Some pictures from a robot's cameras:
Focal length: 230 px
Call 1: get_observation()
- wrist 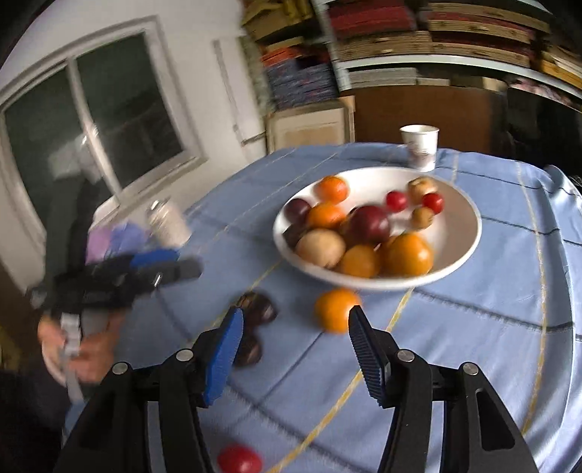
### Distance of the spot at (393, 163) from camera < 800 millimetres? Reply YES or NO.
YES

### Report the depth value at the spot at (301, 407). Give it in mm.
~142 millimetres

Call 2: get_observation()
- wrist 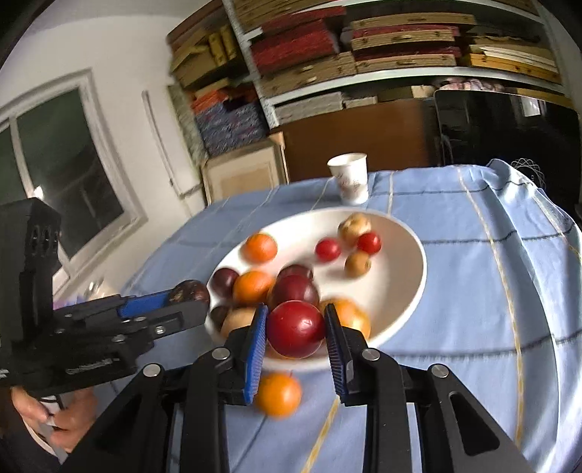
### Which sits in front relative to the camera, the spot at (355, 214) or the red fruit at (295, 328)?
The red fruit at (295, 328)

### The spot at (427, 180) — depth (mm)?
~415 millimetres

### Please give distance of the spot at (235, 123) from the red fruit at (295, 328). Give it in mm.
~1594 millimetres

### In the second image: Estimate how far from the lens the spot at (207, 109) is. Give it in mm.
~1430 millimetres

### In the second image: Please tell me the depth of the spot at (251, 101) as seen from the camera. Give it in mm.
~1379 millimetres

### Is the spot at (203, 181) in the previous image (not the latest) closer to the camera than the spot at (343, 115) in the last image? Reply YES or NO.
NO

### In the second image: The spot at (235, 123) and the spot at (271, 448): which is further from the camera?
The spot at (235, 123)

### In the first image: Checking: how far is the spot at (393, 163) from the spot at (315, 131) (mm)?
~1015 millimetres

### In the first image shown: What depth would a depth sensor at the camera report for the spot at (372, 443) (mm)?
~104 millimetres

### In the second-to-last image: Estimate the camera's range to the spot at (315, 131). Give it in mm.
~1341 millimetres

